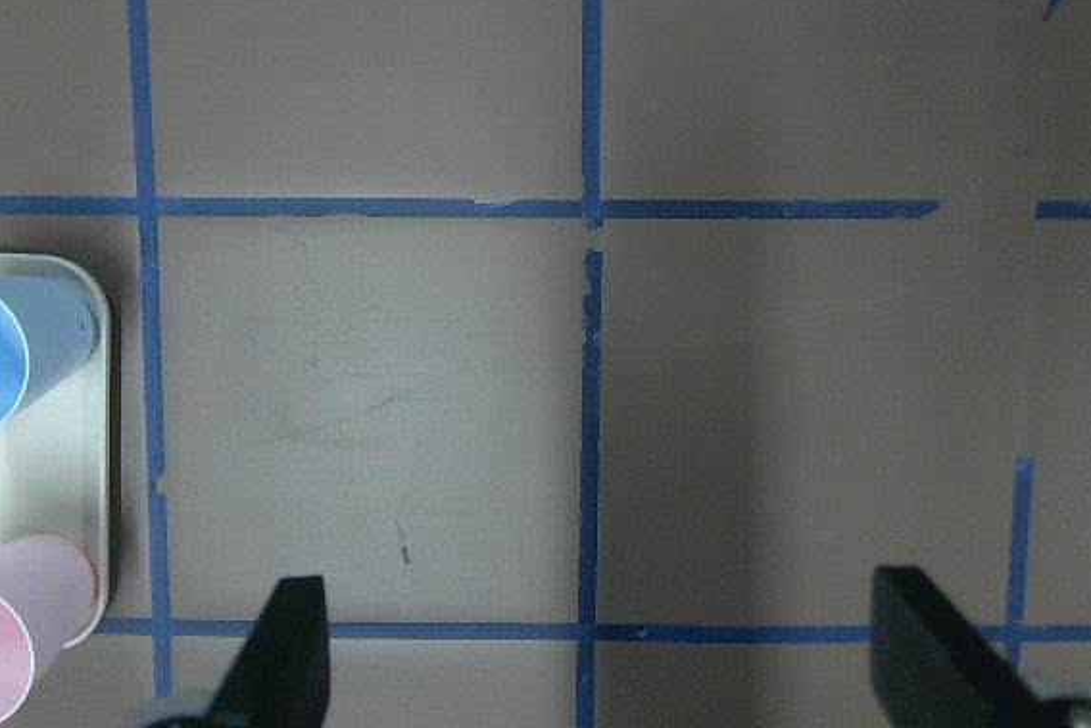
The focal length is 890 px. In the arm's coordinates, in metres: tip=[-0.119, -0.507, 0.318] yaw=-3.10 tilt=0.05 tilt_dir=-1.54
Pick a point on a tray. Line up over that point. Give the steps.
Tray: pixel (31, 477)
Going straight down, the gripper lands at: (553, 336)
Error right in the image ≈ -0.294 m
Error up in the image ≈ -0.074 m
Image right, in the arm's axes = (cos(yaw), sin(yaw)) = (cos(-3.10), sin(-3.10)) = (-0.999, -0.042)
Image up, in the arm's axes = (-sin(yaw), cos(yaw)) = (0.042, -0.999)
Move = error right × image right + error up × image up = -0.294 × (-0.999, -0.042) + (-0.074) × (0.042, -0.999) = (0.291, 0.086) m
Goal = tip + move = (-0.119, -0.507) + (0.291, 0.086) = (0.172, -0.421) m
Length of the move = √(0.291² + 0.086²) = 0.303 m
Already lined up (within 0.02 m)? 0.303 ≥ 0.02, so no
